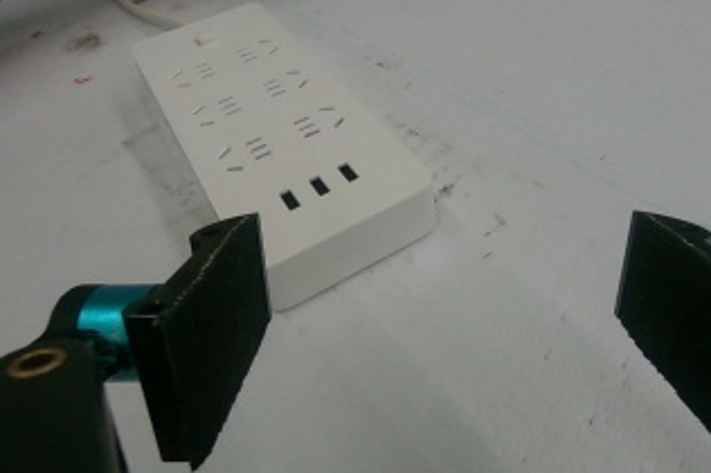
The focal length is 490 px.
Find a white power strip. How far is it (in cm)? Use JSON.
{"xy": [298, 161], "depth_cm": 22.1}
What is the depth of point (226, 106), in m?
0.252
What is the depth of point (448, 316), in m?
0.201
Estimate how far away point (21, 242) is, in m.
0.248
